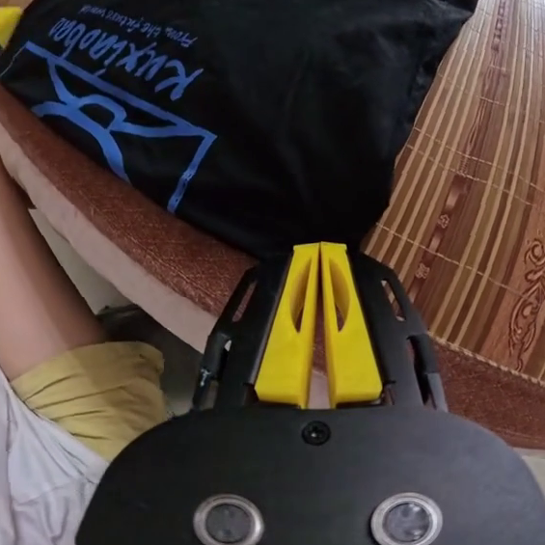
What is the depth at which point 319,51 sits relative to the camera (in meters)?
0.23

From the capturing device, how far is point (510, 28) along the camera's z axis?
195 mm

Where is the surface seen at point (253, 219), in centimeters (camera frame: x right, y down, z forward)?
(-1.9, -5.0, 25.6)

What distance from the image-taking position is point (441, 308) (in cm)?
23.7

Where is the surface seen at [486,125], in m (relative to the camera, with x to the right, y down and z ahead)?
(0.249, -0.164, 0.220)

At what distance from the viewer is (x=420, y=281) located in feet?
0.81

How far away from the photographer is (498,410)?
0.690 ft

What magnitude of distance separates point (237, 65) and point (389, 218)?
23.7 centimetres

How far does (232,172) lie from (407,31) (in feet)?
0.91

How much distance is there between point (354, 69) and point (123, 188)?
285 mm

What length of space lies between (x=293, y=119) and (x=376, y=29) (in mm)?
165

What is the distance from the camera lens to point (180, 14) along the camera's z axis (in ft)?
0.80

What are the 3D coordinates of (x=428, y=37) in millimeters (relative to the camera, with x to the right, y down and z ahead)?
(187, -287, 214)

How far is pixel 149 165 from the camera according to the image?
0.847ft

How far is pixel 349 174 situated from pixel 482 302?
18.9 centimetres

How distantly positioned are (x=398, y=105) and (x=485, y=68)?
0.564 feet

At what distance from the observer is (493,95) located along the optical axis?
0.705 feet

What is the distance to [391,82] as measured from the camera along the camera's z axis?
8.87 inches
